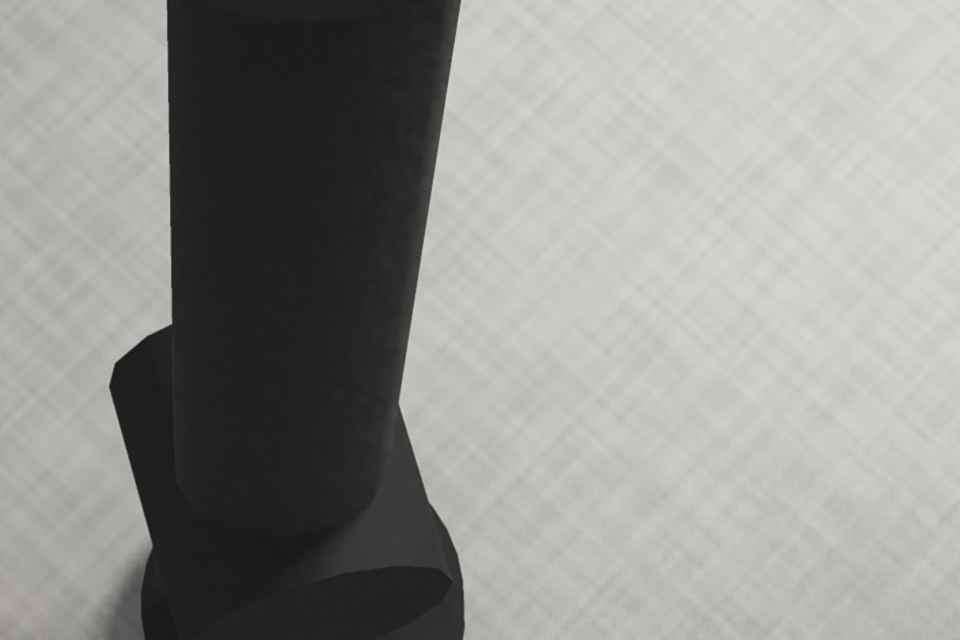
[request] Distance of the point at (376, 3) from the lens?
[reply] It's 0.72 m away.
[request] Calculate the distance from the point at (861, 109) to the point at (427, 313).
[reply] Somewhere around 0.19 m.
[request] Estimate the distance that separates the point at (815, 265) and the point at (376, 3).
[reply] 0.65 m or so.
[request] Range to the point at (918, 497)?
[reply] The camera is 1.32 m from the point at (918, 497).
